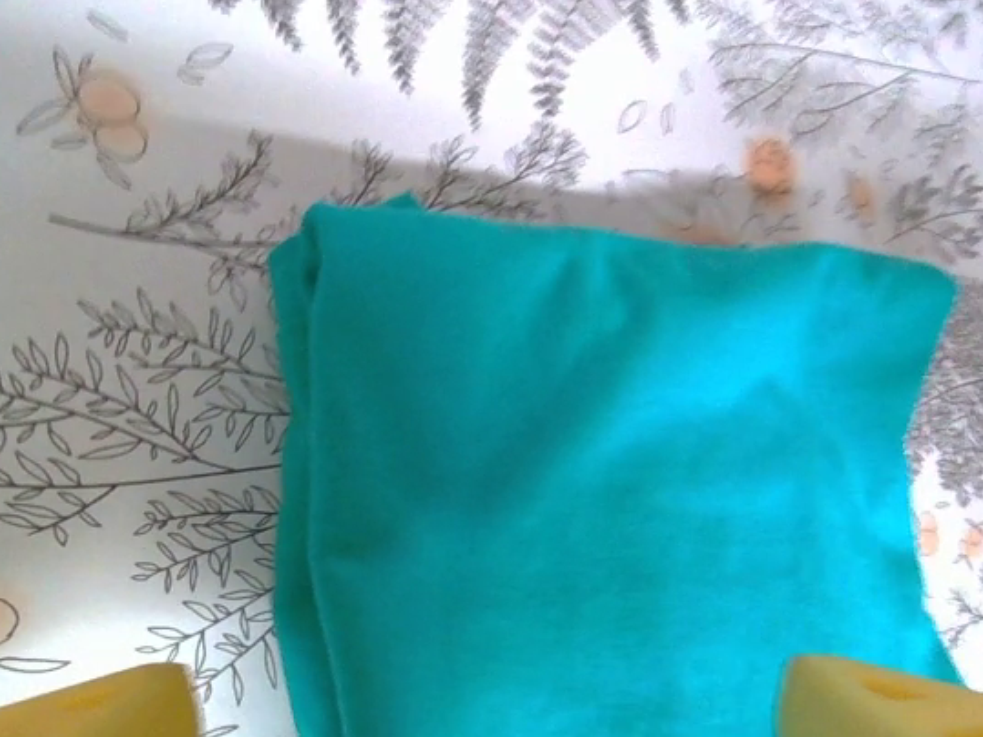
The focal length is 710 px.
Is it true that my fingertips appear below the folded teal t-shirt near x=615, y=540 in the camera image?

yes

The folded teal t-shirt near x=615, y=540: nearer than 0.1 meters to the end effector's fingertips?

yes

